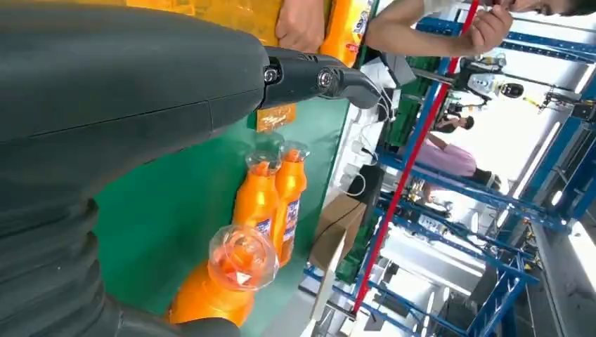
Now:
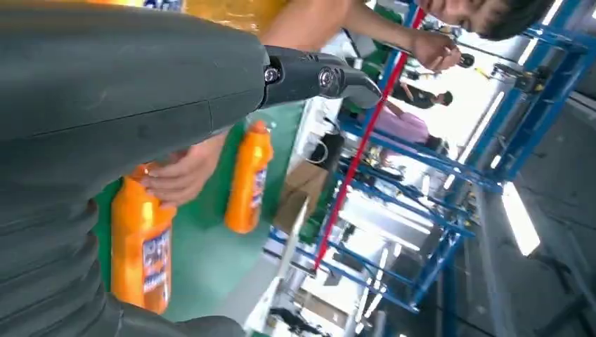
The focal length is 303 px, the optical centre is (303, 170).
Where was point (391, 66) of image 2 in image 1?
[431, 98]
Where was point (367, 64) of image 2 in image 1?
[407, 96]
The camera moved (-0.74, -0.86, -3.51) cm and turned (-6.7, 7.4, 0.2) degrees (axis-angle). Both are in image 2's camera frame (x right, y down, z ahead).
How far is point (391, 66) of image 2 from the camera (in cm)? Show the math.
In image 1: (431, 98)
Lens distortion: small
Corrected for the turn = (431, 98) rotated by (6.7, -7.4, -0.2) degrees = (390, 63)
Disparity in y = 63 - 66 = -3 px, too small to triangulate
Estimated depth: about 235.9 cm
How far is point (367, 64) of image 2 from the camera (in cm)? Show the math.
In image 1: (407, 96)
Lens distortion: small
Corrected for the turn = (407, 96) rotated by (6.7, -7.4, -0.2) degrees = (367, 60)
Disparity in y = 60 - 64 = -4 px, too small to triangulate
Estimated depth: about 237.3 cm
